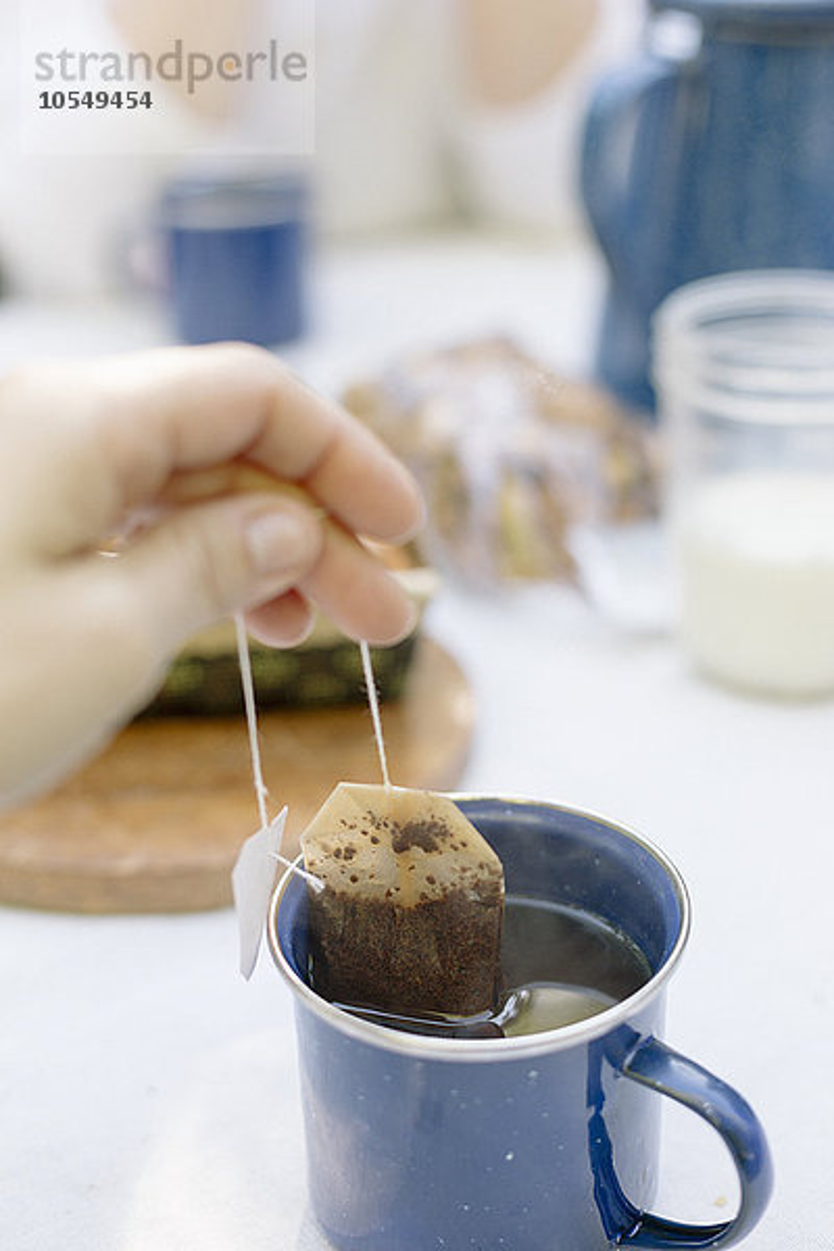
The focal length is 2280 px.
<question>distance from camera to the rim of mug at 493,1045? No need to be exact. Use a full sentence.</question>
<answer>In camera coordinates, the rim of mug at 493,1045 has a depth of 0.48 m.</answer>
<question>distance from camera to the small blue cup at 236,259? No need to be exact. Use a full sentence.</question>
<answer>In camera coordinates, the small blue cup at 236,259 has a depth of 1.08 m.</answer>
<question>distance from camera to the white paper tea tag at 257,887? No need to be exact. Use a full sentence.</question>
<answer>In camera coordinates, the white paper tea tag at 257,887 has a depth of 0.53 m.</answer>
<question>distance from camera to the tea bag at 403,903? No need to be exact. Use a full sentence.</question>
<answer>In camera coordinates, the tea bag at 403,903 has a depth of 0.53 m.</answer>
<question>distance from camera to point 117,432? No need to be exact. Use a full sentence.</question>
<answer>In camera coordinates, point 117,432 has a depth of 0.47 m.</answer>
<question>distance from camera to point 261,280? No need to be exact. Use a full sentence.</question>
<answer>In camera coordinates, point 261,280 has a depth of 1.10 m.</answer>
